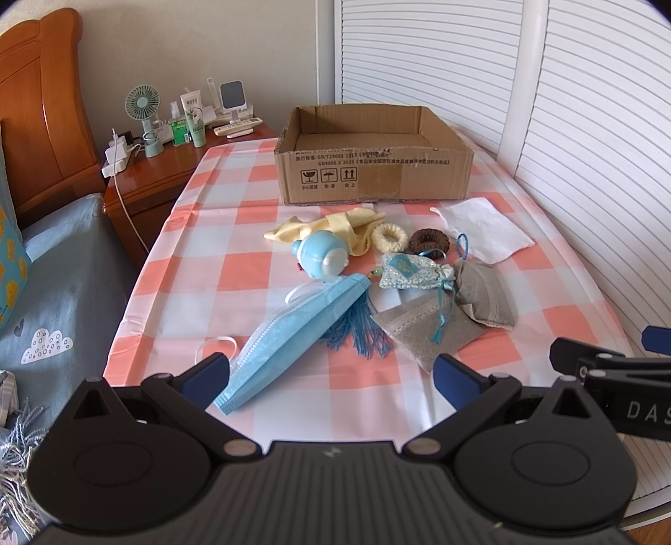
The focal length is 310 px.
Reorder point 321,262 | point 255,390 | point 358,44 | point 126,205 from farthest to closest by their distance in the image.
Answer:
point 358,44
point 126,205
point 321,262
point 255,390

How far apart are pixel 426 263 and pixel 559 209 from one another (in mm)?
365

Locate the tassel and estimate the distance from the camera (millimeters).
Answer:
(363, 331), 265 millimeters

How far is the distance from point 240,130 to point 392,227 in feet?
2.058

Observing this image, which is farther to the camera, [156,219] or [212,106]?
[212,106]

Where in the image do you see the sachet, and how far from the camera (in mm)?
(415,273), 290 mm

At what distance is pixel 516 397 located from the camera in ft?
0.256

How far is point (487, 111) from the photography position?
536 millimetres

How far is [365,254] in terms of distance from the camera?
336 millimetres

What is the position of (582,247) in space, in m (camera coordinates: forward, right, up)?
(0.422, 0.448, 0.062)

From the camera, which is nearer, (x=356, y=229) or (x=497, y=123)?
(x=356, y=229)

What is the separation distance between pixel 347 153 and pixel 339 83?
86.5 cm

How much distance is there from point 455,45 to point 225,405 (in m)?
0.777

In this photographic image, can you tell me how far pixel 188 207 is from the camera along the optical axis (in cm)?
40.9

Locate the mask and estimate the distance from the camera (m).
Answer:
(294, 336), 0.239 m

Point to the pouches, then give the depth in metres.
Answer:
(428, 331), 0.245 metres

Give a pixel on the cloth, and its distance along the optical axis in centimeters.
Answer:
(235, 268), 33.0 centimeters

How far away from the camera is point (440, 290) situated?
0.283 metres

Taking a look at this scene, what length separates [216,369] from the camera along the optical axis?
12.6 centimetres

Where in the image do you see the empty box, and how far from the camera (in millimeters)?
(373, 164), 361 millimeters

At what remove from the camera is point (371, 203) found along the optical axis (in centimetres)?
40.3

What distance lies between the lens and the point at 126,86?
0.689m

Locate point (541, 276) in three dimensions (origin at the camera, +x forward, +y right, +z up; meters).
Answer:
(0.303, 0.242, 0.007)
